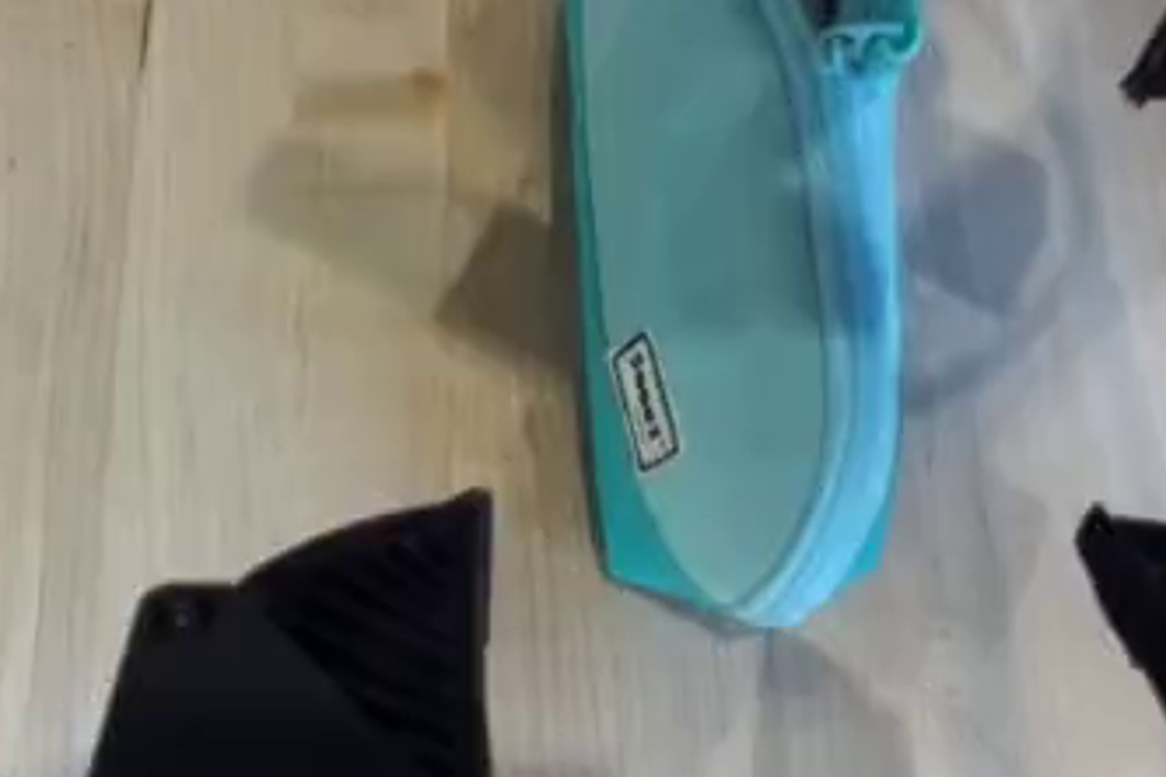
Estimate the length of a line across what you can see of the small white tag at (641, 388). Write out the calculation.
Actual size ≈ 3.3 cm
Edges: (630, 339), (659, 462)
Size in the image = sqrt((659 - 630)^2 + (462 - 339)^2) = 126 px
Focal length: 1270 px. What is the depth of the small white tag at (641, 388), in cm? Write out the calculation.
Depth = focal length * actual size / size in the image = 1270 * 3.3 / 126 = 33.3 cm
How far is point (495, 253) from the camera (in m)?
0.376
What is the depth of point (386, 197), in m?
0.377
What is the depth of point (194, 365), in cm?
35.5
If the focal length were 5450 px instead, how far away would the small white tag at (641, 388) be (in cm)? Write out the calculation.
Depth = focal length * actual size / size in the image = 5450 * 3.3 / 126 = 142.7 cm
